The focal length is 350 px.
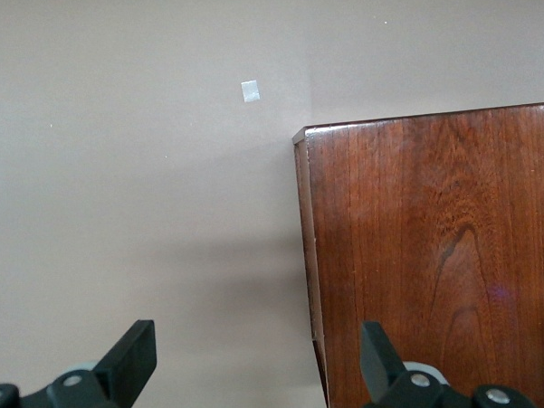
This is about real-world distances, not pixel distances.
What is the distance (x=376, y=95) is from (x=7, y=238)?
63.0cm

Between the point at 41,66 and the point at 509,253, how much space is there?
670mm

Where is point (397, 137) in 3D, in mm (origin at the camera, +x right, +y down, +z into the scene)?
(123, -65, 340)

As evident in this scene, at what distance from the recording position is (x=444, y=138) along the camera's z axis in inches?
13.43

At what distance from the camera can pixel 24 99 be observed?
53.4cm

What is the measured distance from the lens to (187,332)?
58.5 centimetres

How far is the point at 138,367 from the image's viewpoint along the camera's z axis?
0.141m

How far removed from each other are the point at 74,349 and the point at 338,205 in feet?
1.723

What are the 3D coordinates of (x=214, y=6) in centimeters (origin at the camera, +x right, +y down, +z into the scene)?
(-8.5, -29.4, 51.9)

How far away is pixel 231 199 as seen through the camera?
21.93 inches

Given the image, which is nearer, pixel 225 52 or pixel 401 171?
pixel 401 171

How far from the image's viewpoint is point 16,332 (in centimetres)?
58.3

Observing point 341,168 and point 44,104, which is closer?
point 341,168

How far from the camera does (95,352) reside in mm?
589

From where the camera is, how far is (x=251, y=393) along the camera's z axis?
60.1 centimetres

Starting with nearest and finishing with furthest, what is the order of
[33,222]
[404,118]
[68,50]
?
[404,118], [68,50], [33,222]

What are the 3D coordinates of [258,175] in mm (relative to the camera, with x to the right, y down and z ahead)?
(-21, -44, 553)

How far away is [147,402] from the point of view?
60.2cm

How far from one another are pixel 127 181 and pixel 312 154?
341 mm

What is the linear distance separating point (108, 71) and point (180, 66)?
0.362 feet

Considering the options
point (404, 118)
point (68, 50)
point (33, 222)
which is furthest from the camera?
point (33, 222)

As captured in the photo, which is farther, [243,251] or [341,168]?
[243,251]

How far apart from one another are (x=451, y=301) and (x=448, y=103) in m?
0.327
